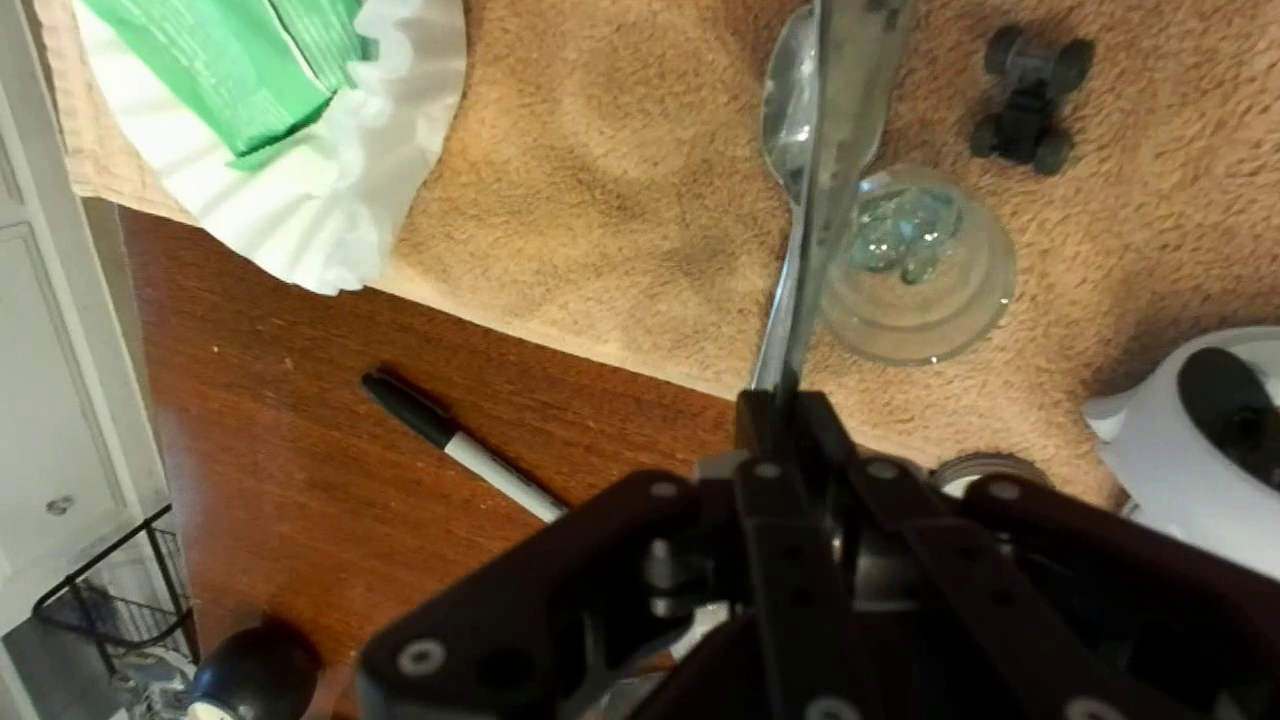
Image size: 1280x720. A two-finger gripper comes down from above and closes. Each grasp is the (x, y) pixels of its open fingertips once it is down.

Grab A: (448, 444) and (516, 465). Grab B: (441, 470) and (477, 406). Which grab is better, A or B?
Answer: B

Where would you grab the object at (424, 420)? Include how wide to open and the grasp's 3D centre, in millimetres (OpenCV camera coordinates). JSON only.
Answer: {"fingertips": [[446, 461], [471, 415]], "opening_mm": 33, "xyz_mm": [-89, 36, 345]}

